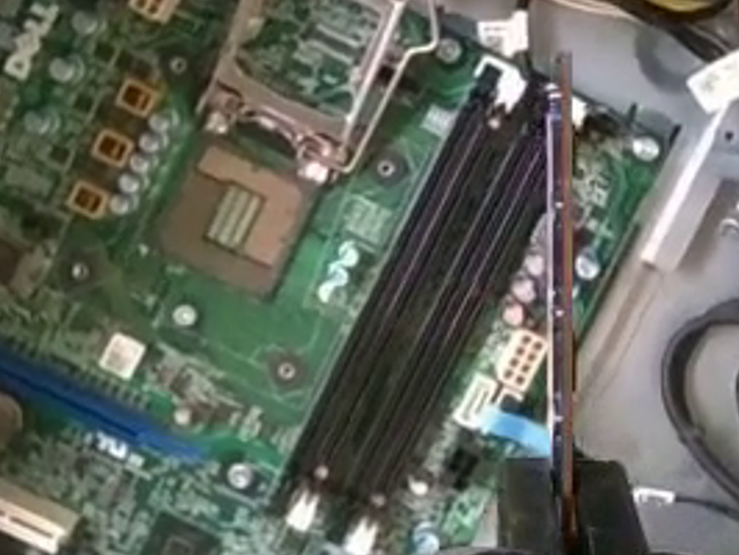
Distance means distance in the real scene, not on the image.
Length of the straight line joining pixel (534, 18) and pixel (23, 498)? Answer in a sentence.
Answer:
As the crow flies, pixel (534, 18) to pixel (23, 498) is 23.1 cm.
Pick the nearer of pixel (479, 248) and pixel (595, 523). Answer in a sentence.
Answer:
Pixel (479, 248) and pixel (595, 523) differ in depth, and the closer of them is pixel (595, 523).
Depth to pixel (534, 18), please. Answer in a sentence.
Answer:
The camera is separated from pixel (534, 18) by 35.6 cm.
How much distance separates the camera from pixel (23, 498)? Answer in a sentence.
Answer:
Measured from the camera, pixel (23, 498) is 37.8 cm away.
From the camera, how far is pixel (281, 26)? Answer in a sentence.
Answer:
Along the camera's viewing axis, pixel (281, 26) is 35.5 cm out.
